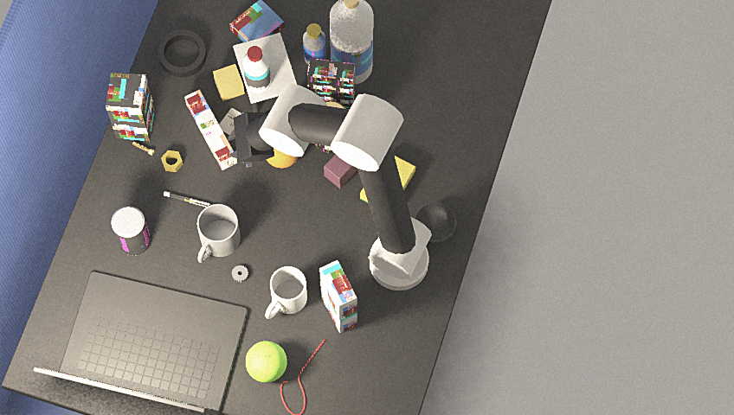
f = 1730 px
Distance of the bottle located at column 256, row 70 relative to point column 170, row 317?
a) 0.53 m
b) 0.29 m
a
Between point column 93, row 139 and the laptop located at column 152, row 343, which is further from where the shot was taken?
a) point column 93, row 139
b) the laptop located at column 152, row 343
a
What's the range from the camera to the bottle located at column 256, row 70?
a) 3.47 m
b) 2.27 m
a
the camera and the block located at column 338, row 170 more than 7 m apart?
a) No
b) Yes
a
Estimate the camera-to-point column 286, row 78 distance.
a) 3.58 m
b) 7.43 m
a
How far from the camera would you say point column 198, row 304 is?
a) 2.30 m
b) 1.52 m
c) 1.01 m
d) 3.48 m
d
